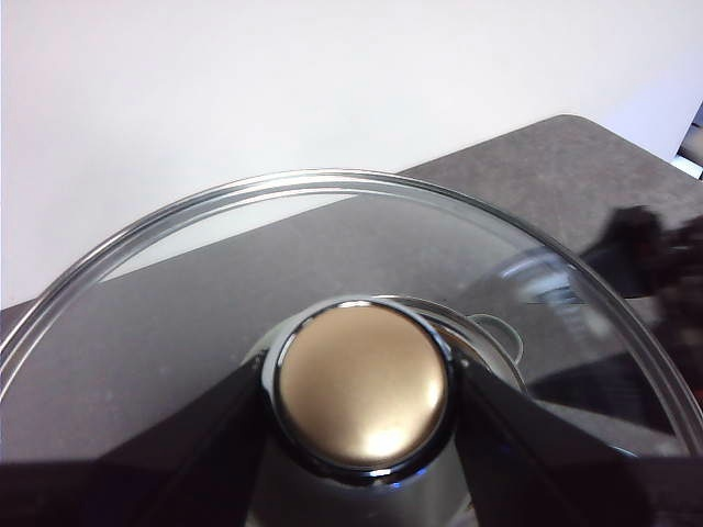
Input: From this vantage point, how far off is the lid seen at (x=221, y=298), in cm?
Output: 69.2 cm.
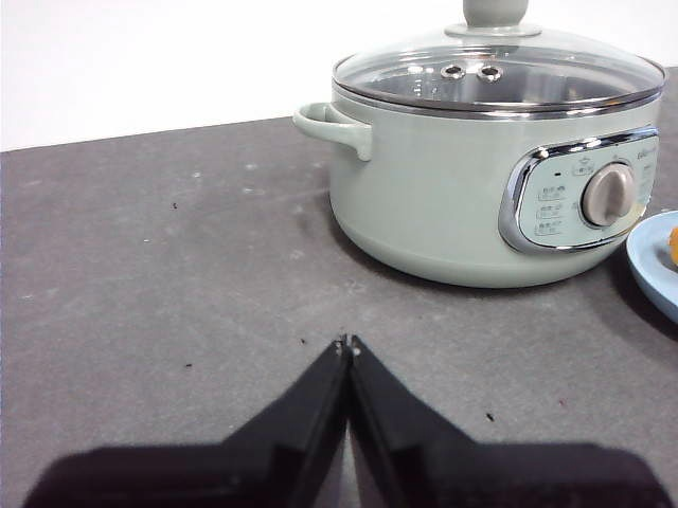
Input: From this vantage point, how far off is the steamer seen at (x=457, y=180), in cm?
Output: 29.6 cm.
